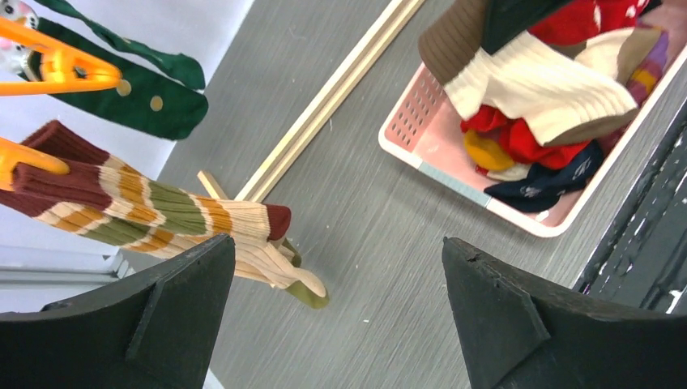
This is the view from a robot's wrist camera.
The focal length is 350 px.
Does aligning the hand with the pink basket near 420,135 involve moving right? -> yep
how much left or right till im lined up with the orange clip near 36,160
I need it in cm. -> left 17 cm
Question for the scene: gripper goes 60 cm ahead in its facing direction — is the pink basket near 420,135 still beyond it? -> nope
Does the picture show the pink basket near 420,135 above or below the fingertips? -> above
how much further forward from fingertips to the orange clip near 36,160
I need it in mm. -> 59 mm
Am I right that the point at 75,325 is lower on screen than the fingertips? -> yep
